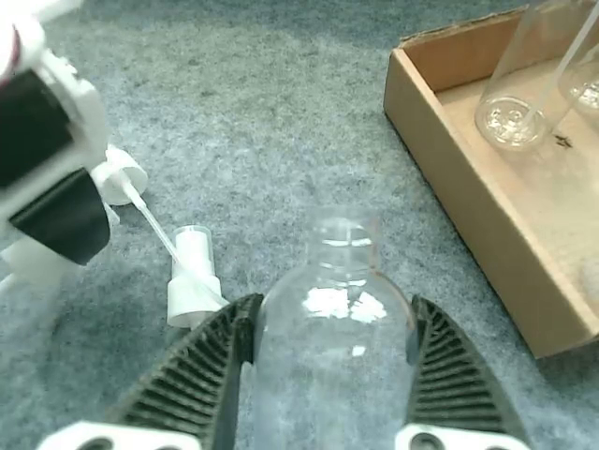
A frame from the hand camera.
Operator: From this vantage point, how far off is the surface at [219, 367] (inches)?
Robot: I'd estimate 3.7 in.
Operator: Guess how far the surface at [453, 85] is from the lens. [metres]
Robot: It's about 0.247 m away.
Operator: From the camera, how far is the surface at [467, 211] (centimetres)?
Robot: Maybe 19.2 cm.
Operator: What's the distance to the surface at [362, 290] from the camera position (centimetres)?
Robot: I'd estimate 11.0 cm.
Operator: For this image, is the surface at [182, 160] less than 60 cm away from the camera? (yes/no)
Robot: Yes
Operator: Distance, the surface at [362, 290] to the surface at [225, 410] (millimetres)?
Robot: The distance is about 44 mm.
